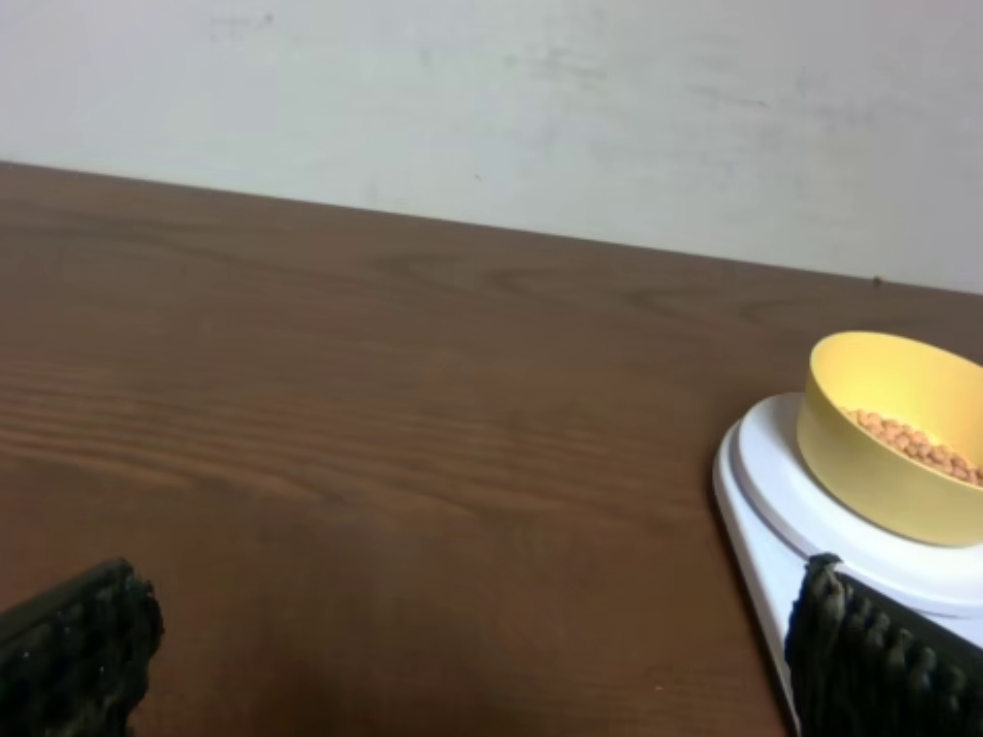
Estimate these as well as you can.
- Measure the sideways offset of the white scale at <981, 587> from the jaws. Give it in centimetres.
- Roughly 21.6 centimetres to the right.
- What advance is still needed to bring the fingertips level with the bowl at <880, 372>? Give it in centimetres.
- Approximately 25.1 centimetres.
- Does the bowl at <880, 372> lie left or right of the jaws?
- Easy: right.
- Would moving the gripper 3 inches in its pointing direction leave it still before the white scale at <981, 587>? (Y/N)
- Y.
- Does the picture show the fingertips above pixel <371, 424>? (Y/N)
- N.
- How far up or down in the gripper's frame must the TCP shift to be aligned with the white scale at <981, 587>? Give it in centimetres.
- You'd move 13.7 centimetres down.
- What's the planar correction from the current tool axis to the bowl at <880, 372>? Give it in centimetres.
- Move 21.4 centimetres to the right and 8.5 centimetres down.
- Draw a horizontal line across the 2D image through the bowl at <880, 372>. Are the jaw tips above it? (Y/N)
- N.
